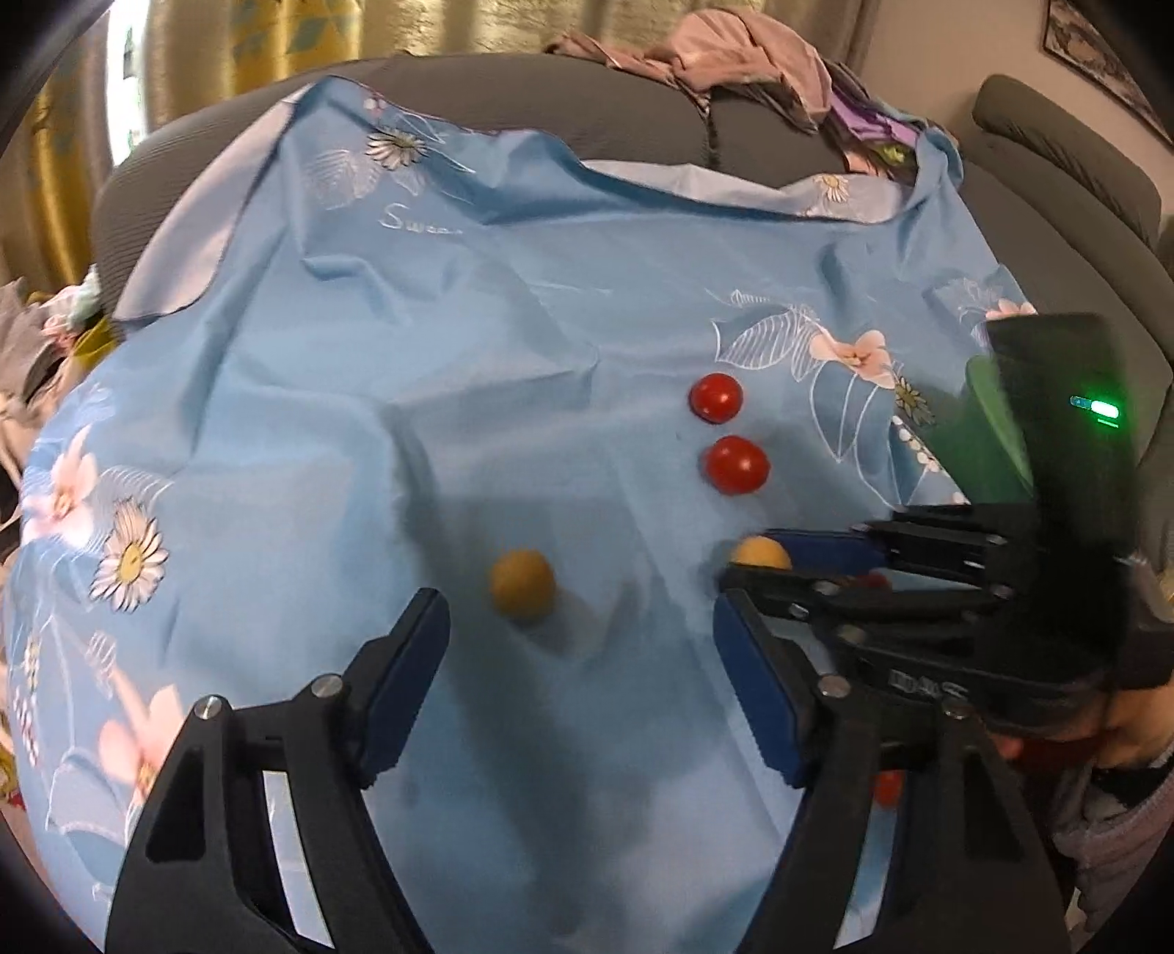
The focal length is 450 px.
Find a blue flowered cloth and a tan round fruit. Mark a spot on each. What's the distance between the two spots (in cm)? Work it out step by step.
Blue flowered cloth: pixel (413, 349), depth ≈ 22.3 cm
Tan round fruit: pixel (523, 588), depth ≈ 15.8 cm
Offset across the image ≈ 13.0 cm
Depth offset = 22.3 - 15.8 = 6.5 cm
Straight-line distance = √(offset across the image² + depth offset²) = √(13.0² + 6.5²) = 14.5 cm
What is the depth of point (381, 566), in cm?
14.6
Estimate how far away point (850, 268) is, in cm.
42.8
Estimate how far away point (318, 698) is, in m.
0.065
